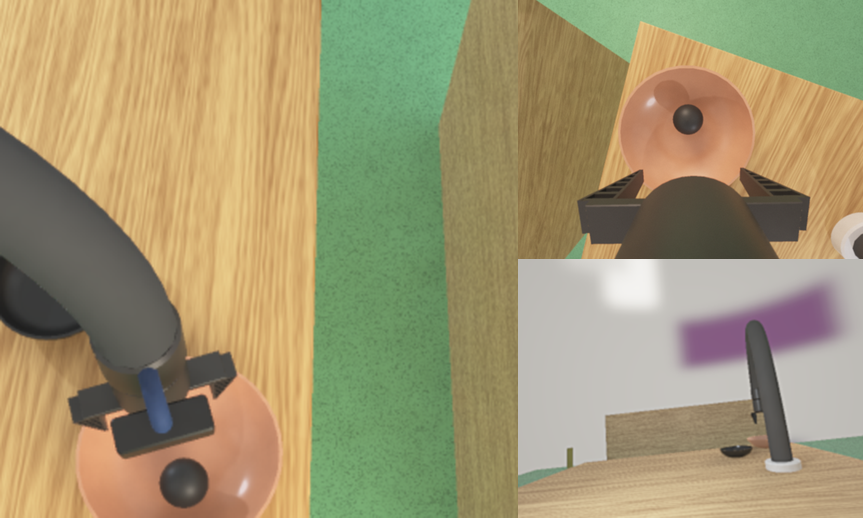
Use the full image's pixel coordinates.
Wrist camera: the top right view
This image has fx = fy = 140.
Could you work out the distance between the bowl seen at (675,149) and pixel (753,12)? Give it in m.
0.988
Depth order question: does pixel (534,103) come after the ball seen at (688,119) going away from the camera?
yes
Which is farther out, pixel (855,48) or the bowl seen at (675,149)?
pixel (855,48)
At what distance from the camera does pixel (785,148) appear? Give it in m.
0.235
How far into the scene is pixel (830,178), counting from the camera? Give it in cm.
24.4
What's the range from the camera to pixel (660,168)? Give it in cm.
22.1
